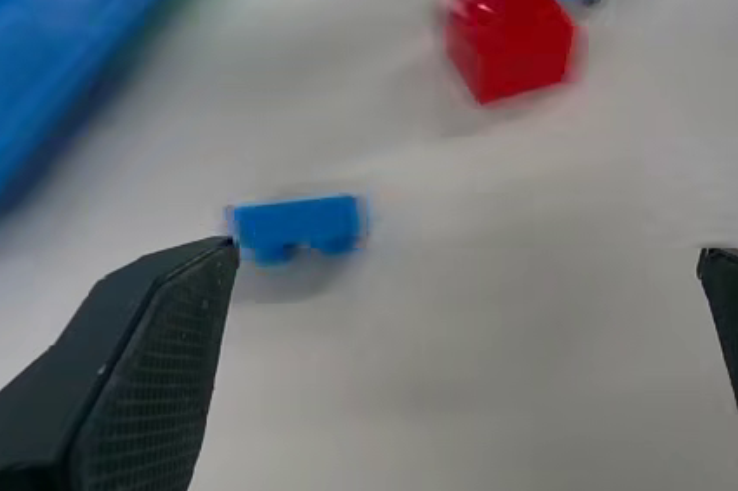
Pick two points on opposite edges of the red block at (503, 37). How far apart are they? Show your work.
Physical size ≈ 4.0 cm
Opposite edges: (448, 56), (568, 16)
Size in pixels = √((568 − 448)² + (56 − 16)²) = 126 px
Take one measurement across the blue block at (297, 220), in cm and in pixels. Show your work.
Physical size ≈ 1.2 cm
Opposite edges: (295, 199), (301, 248)
Size in pixels = √((301 − 295)² + (248 − 199)²) = 49 px
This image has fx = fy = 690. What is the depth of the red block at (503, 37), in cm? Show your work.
Depth = focal length × physical size ÷ size in pixels = 690 × 4.0 ÷ 126 = 21.9 cm
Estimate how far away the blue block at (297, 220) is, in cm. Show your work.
Depth = focal length × physical size ÷ size in pixels = 690 × 1.2 ÷ 49 = 16.9 cm
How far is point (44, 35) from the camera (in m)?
0.177
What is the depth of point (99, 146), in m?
0.213
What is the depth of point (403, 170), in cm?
20.0
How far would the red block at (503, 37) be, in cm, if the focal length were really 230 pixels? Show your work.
Depth = focal length × physical size ÷ size in pixels = 230 × 4.0 ÷ 126 = 7.3 cm
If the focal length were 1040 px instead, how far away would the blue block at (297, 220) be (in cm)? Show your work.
Depth = focal length × physical size ÷ size in pixels = 1040 × 1.2 ÷ 49 = 25.5 cm
